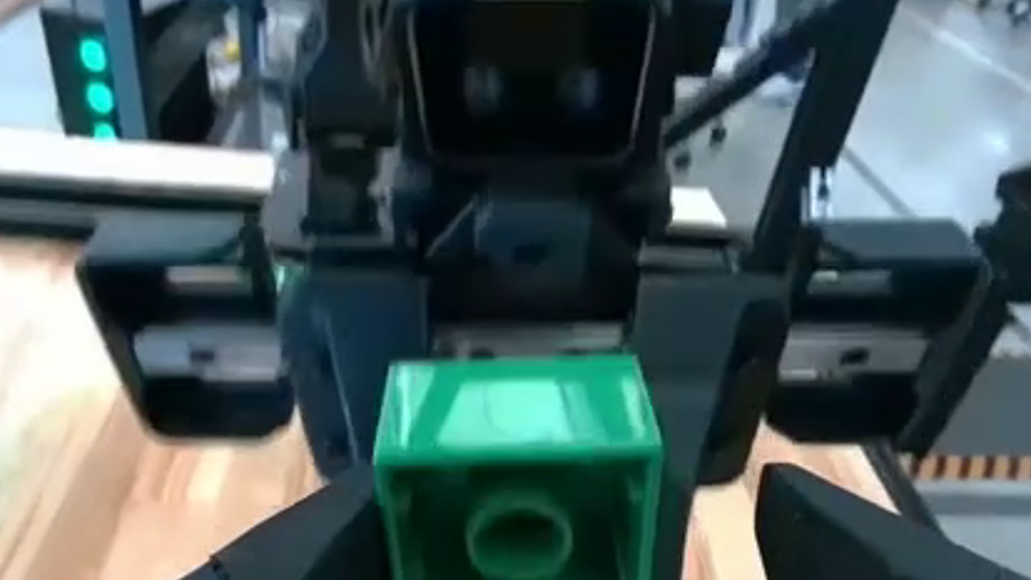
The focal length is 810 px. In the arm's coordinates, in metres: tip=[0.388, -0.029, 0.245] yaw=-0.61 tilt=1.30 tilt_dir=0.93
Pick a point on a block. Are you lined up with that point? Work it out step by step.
Block: at (519, 566)
Where the gripper would land if it went straight down: (593, 504)
Offset right in the image ≈ -0.010 m
Offset up in the image ≈ -0.013 m
Image right, in the arm's axes = (cos(yaw), sin(yaw)) = (cos(-0.61), sin(-0.61)) = (0.820, -0.573)
Image up, in the arm's axes = (-sin(yaw), cos(yaw)) = (0.573, 0.820)
Move = offset right · image right + offset up · image up = -0.010 · (0.820, -0.573) + (-0.013) · (0.573, 0.820) = (-0.016, -0.005) m
Goal = tip + move = (0.388, -0.029) + (-0.016, -0.005) = (0.372, -0.034) m
Distance to move = √((-0.016)² + (-0.005)²) = 0.017 m
Lined up (within 0.02 m)? 0.017 < 0.02, so yes
